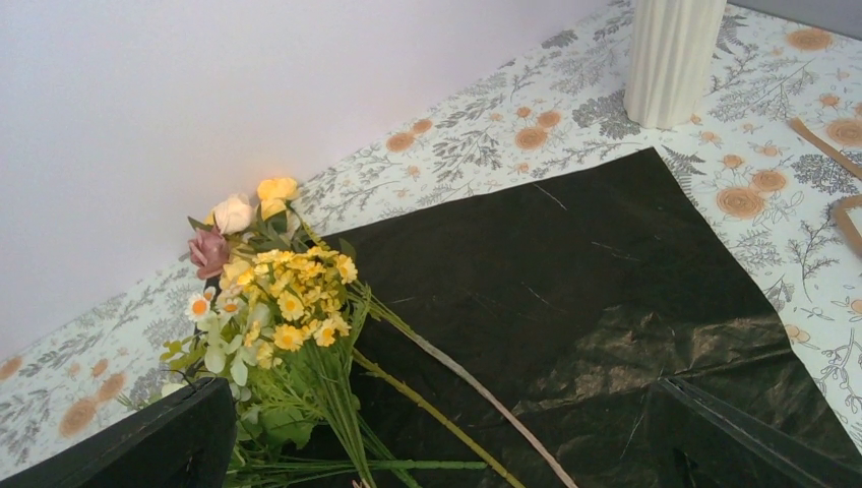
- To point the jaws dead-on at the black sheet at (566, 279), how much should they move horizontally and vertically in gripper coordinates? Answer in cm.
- Right 12.3 centimetres, then down 13.9 centimetres.
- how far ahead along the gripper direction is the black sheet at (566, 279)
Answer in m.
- 0.300 metres.
